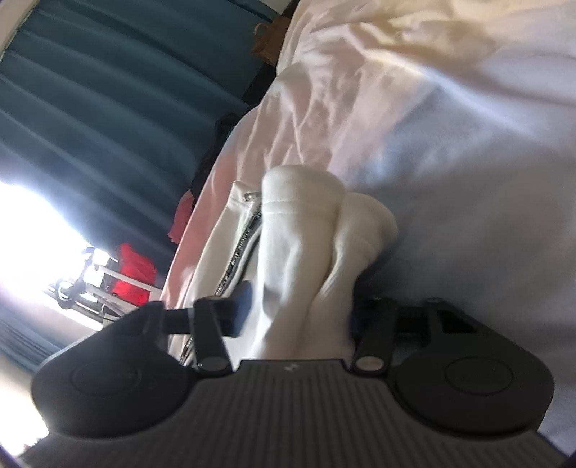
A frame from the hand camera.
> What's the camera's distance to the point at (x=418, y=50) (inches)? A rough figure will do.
7 in
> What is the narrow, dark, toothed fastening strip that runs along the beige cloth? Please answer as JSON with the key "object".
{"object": "zipper"}
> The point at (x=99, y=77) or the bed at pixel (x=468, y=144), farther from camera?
the point at (x=99, y=77)
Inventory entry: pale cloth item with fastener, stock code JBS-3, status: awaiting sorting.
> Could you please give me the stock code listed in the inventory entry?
Stock code JBS-3
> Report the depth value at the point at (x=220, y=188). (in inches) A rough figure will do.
15 in
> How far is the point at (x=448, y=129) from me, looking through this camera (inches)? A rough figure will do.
5 in
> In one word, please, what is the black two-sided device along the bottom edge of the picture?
Gripper
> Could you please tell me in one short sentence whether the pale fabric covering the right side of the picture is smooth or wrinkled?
The fabric is wrinkled.
